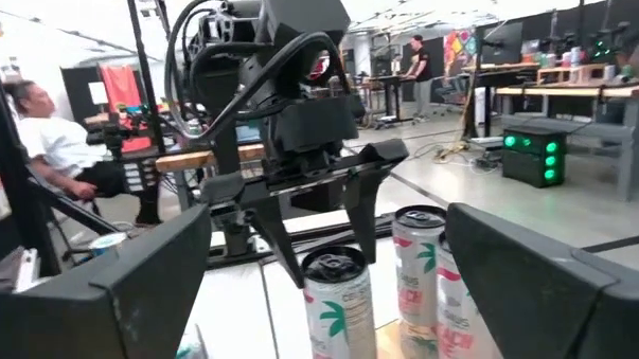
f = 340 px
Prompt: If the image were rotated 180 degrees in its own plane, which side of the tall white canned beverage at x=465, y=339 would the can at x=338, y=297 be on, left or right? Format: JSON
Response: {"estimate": "right"}

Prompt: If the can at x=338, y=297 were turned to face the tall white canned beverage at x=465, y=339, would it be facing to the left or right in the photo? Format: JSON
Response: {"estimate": "right"}

